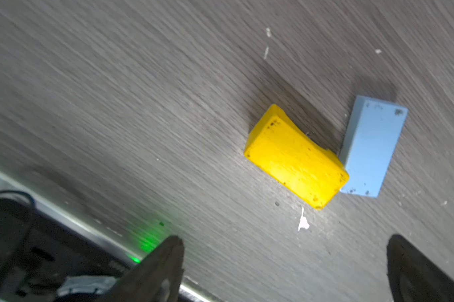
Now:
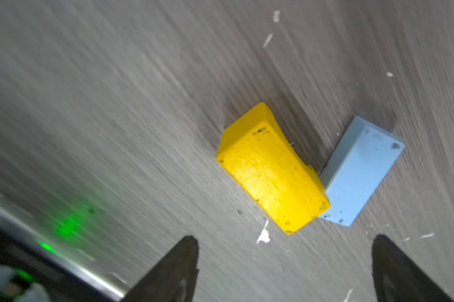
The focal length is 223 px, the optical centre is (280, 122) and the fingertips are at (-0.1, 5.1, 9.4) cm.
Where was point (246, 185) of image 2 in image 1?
[272, 172]
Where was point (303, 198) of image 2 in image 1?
[323, 174]
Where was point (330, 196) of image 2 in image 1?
[350, 170]
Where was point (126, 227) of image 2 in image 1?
[189, 233]
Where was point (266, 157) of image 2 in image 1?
[282, 144]
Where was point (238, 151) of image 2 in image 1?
[259, 145]
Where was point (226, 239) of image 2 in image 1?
[271, 231]
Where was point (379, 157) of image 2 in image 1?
[385, 126]
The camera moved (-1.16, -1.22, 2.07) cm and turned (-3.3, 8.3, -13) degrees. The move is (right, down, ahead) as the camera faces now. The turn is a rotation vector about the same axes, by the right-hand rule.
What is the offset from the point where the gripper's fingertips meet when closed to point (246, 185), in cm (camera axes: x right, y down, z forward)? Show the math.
Match in image 1: (272, 172)
Lens distortion: small
Without the rotation = (272, 172) rotated by (3.3, -8.3, 13) degrees = (230, 153)
Shift in y = 153 − 185 = -32 px
Pixels from centre = 153 − 122 = 31 px
Depth = (focal length × move down − pixels from centre × move ahead) / shift = (223 × (-1.22) − 31 × 2.07) / (-32) = (-272.06 − 64.17) / (-32) = -336.23 / (-32) = 10.5 cm
Right of the camera ≈ -1.6 cm
Down from the camera ≈ 2.8 cm
Offset = (right, down, depth) − fingertips = (-1.6, 2.8, 10.5) − (-0.1, 5.1, 9.4) = (-1.5, -2.3, 1.1) cm
Between the fingers? no
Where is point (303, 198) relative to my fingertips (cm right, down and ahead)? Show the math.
Match in image 1: (323, 174)
Lens distortion: small
Without the rotation = (323, 174) rotated by (3.3, -8.3, 13) degrees = (279, 165)
Shift in y = 165 − 198 = -33 px
Pixels from centre = 165 − 122 = 43 px
Depth = (focal length × move down − pixels from centre × move ahead) / shift = (223 × (-1.22) − 43 × 2.07) / (-33) = (-272.06 − 89.01) / (-33) = -361.07 / (-33) = 10.9 cm
Right of the camera ≈ 1.1 cm
Down from the camera ≈ 3.5 cm
Offset = (right, down, depth) − fingertips = (1.1, 3.5, 10.9) − (-0.1, 5.1, 9.4) = (1.2, -1.6, 1.5) cm
Between the fingers? no
